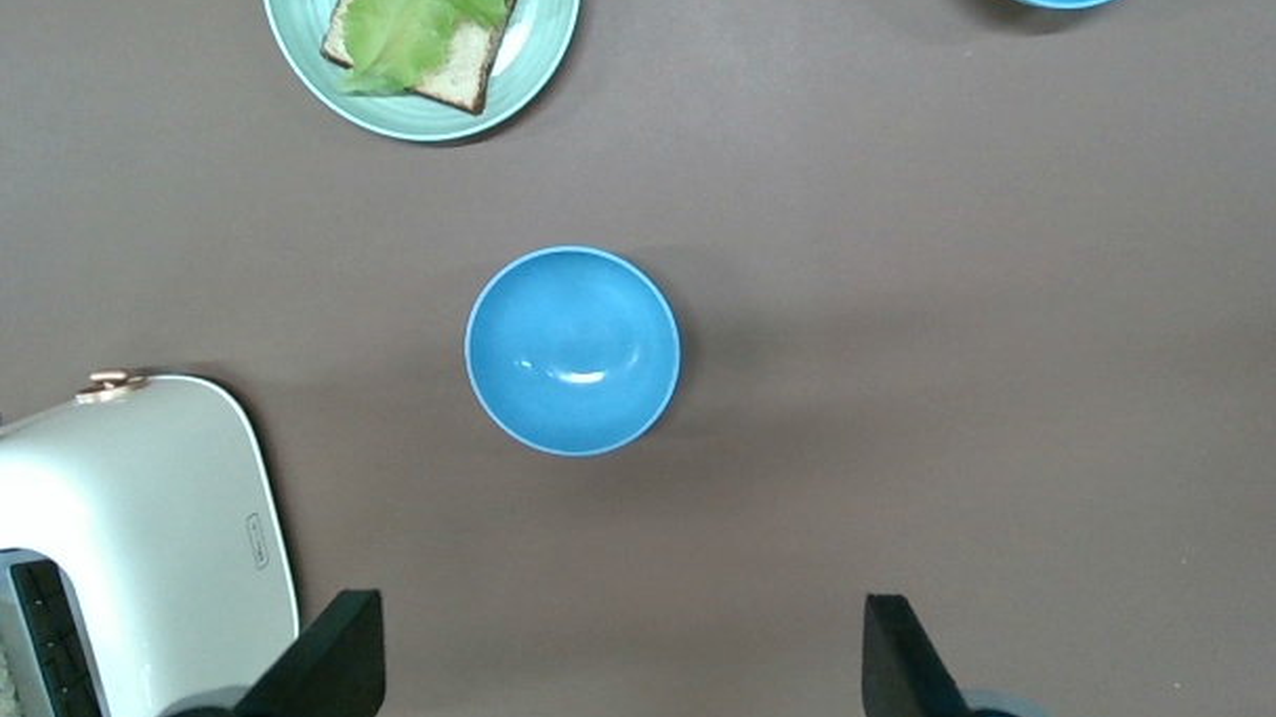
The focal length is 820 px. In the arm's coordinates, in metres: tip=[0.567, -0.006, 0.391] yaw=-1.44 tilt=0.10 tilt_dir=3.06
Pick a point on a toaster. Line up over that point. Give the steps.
Toaster: at (148, 583)
Spot straight below the gripper: (676, 285)
Offset right in the image ≈ -0.286 m
Offset up in the image ≈ -0.134 m
Image right, in the arm's axes = (cos(yaw), sin(yaw)) = (cos(-1.44), sin(-1.44)) = (0.130, -0.991)
Image up, in the arm's axes = (-sin(yaw), cos(yaw)) = (0.991, 0.130)
Move = offset right * image right + offset up * image up = -0.286 * (0.130, -0.991) + (-0.134) * (0.991, 0.130) = (-0.170, 0.266) m
Goal = tip + move = (0.567, -0.006) + (-0.170, 0.266) = (0.397, 0.260) m
Distance to move = sqrt((-0.170)^2 + 0.266^2) = 0.316 m
Lined up before the move (within 0.02 m)? 0.316 >= 0.02, so no
